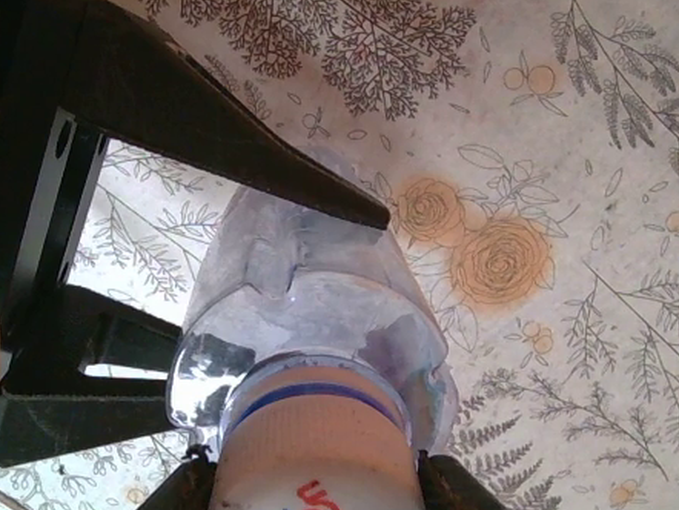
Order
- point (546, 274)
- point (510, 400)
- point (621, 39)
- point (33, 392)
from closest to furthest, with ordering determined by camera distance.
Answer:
point (33, 392) → point (621, 39) → point (546, 274) → point (510, 400)

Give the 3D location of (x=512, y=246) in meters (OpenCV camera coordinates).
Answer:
(0.075, -0.003, 0.268)

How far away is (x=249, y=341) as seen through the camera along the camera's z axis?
0.10 metres

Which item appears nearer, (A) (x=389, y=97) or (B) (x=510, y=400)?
(A) (x=389, y=97)

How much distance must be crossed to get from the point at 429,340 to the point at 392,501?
34 mm

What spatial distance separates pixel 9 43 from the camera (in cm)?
10.1

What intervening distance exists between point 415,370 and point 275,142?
0.05 meters

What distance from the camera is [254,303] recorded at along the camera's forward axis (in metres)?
0.10

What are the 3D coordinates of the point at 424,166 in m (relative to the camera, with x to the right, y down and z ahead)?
(0.035, -0.036, 0.254)

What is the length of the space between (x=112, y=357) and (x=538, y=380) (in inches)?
8.08

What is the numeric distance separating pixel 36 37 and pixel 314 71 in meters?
0.15

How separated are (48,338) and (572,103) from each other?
0.699 ft

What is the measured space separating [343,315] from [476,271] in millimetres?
177

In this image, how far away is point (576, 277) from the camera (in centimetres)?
27.4

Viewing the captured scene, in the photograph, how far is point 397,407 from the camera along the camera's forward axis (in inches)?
4.05

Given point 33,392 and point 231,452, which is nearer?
point 231,452

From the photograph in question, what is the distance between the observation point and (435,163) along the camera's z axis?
0.832 ft

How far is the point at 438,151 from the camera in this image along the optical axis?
252 mm

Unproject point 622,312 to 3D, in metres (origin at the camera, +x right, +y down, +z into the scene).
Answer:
(0.130, 0.027, 0.281)

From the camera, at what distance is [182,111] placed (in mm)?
110

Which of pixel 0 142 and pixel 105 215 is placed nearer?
pixel 0 142

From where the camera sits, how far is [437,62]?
0.24 m

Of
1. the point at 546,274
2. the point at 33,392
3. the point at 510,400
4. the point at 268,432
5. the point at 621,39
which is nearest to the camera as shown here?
the point at 268,432
